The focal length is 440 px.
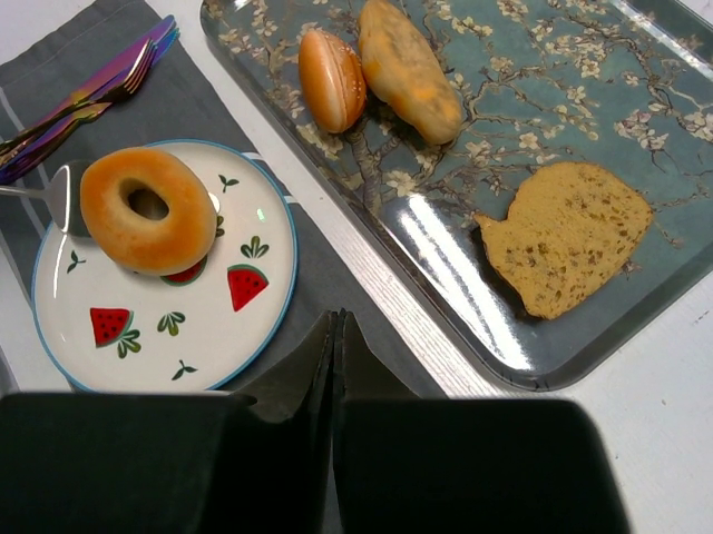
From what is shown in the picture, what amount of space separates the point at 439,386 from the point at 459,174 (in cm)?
16.1

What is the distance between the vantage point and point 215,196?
347mm

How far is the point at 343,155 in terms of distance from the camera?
35.2 cm

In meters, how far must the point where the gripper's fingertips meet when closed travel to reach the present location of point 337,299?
0.165

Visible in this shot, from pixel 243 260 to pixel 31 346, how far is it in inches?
7.18

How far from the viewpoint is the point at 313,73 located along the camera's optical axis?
0.318 meters

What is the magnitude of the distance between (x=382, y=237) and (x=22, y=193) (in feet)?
1.028

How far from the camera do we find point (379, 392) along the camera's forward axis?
3.16 inches

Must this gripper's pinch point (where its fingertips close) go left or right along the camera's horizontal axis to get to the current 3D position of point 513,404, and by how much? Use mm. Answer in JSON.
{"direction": "right", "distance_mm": 18}

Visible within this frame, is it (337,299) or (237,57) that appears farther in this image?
(237,57)

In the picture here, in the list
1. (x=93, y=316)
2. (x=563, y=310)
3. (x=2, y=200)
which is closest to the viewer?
(x=563, y=310)

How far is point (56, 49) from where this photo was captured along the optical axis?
40.6 centimetres

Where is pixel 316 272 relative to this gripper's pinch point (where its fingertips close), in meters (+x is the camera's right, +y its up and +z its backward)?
(-0.023, 0.018, -0.173)

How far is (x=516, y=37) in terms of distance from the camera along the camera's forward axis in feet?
1.189

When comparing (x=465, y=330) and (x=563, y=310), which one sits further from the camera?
(x=465, y=330)

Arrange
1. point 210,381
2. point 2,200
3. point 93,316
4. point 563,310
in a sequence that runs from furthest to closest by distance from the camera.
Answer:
1. point 2,200
2. point 93,316
3. point 210,381
4. point 563,310

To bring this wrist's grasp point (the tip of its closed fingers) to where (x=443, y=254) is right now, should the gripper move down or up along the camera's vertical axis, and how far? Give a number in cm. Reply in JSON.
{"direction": "up", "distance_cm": 3.1}

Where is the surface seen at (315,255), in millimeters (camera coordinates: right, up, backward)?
(-31, 14, -326)

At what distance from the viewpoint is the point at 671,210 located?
31.2 cm

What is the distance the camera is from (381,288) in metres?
0.322

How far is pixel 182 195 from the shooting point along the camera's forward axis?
0.301 meters

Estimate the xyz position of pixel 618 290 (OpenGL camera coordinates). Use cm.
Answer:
(18.2, -1.2, -30.1)

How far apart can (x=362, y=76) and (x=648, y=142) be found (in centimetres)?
22.3

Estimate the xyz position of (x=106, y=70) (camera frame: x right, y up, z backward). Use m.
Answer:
(-0.229, 0.186, -0.395)

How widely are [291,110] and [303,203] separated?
3.40 inches

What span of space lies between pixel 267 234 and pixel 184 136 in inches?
4.80
